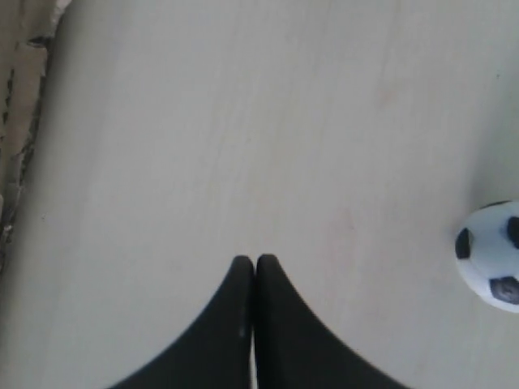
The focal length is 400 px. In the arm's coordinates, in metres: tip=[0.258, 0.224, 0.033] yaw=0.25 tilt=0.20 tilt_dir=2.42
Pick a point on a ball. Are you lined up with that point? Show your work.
Ball: pixel (487, 239)
Where the gripper would land: (266, 240)
Error right in the picture: about 0.069 m
Error up in the picture: about 0.014 m
Picture right, in the arm's axes = (cos(yaw), sin(yaw)) = (cos(0.25), sin(0.25)) = (0.969, 0.247)
Picture up, in the arm's axes = (-sin(yaw), cos(yaw)) = (-0.247, 0.969)
Move = error right * picture right + error up * picture up = 0.069 * (0.969, 0.247) + 0.014 * (-0.247, 0.969) = (0.063, 0.031) m
New position = tip + move = (0.258, 0.224) + (0.063, 0.031) = (0.321, 0.255) m
Distance to move = sqrt(0.063^2 + 0.031^2) = 0.070 m
Lined up (within 0.02 m)? 0.070 >= 0.02, so no
